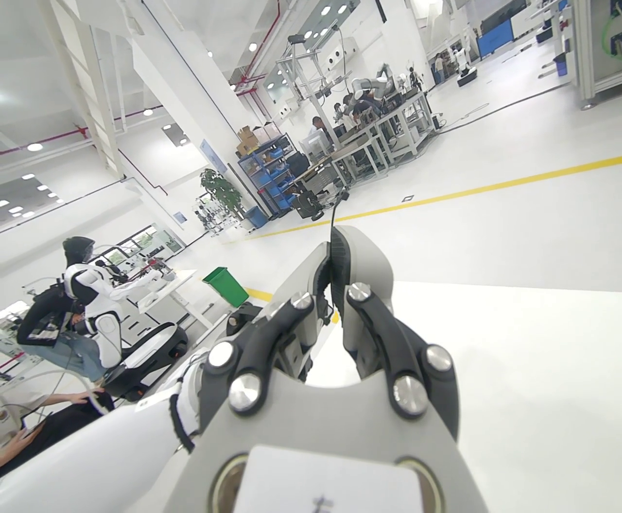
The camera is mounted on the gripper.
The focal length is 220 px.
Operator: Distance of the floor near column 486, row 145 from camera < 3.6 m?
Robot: yes
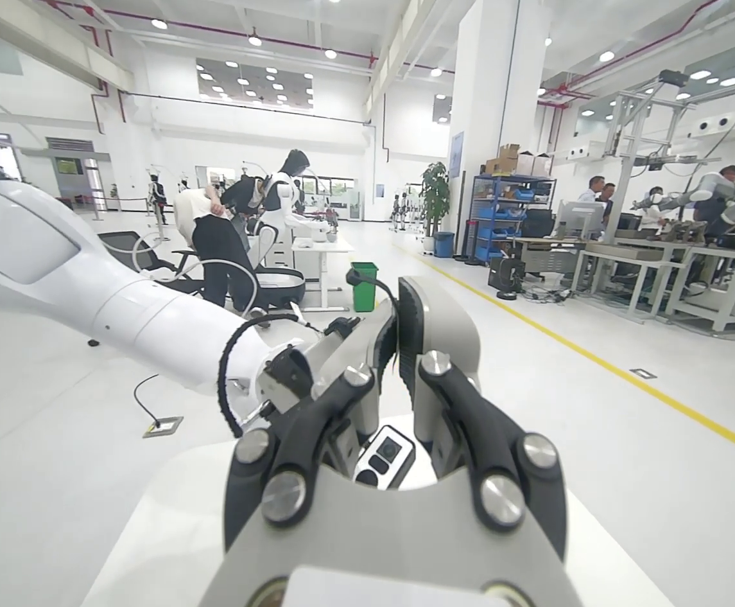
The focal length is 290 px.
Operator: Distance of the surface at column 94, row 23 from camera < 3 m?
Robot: no
